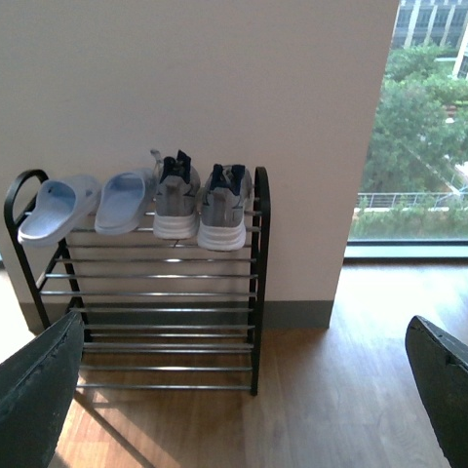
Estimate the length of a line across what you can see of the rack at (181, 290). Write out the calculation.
Real span: about 48.6 cm
Edges: (25, 280), (265, 280)
Span in the image = 265 - 25 = 240 px
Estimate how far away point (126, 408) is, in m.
0.908
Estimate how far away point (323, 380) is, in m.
0.970
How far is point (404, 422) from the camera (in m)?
0.878
